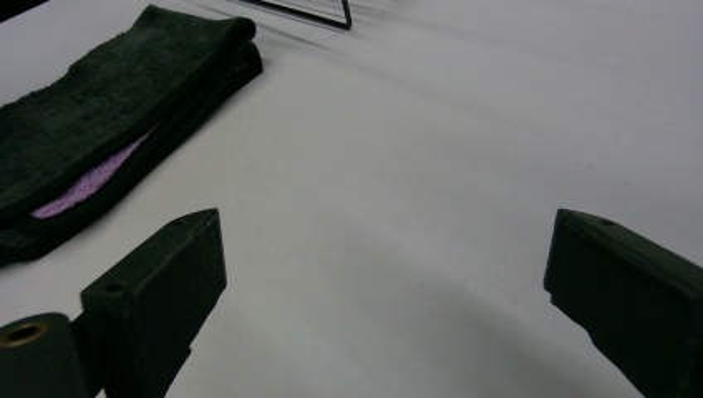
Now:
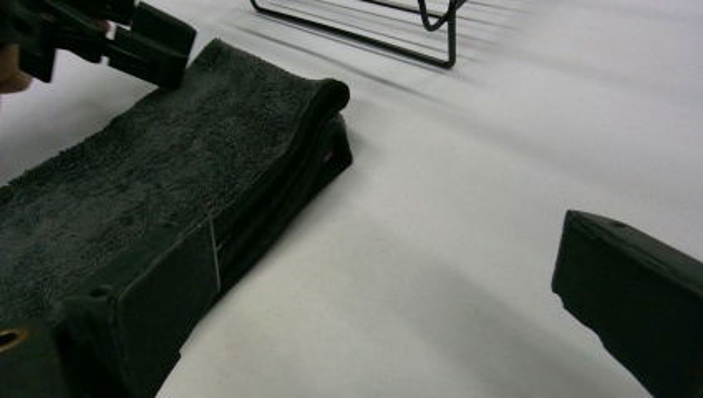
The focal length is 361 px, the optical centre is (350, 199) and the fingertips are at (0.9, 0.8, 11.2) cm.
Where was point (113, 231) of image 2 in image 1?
[76, 124]
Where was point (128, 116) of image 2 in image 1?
[83, 59]
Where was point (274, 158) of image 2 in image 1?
[197, 66]
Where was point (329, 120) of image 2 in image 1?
[243, 43]
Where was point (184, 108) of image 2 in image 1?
[129, 50]
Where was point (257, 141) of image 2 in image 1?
[184, 59]
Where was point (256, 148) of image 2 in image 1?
[182, 63]
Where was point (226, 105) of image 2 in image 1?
[161, 44]
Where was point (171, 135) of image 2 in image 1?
[119, 66]
